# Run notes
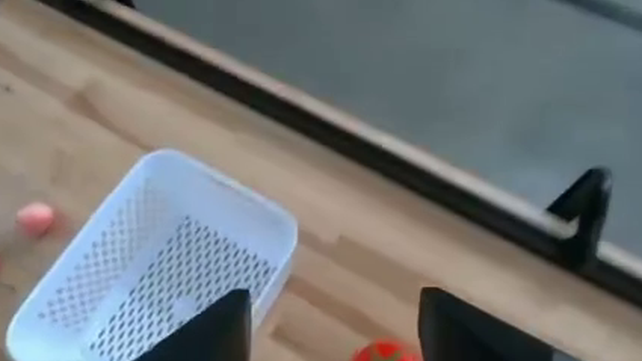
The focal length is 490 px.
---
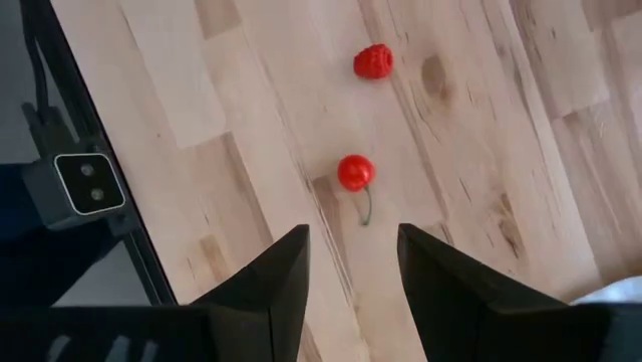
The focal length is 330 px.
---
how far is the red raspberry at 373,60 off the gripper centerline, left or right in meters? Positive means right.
0.020
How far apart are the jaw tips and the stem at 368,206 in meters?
0.138
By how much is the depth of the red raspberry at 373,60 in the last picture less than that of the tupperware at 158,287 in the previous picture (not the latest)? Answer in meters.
0.228
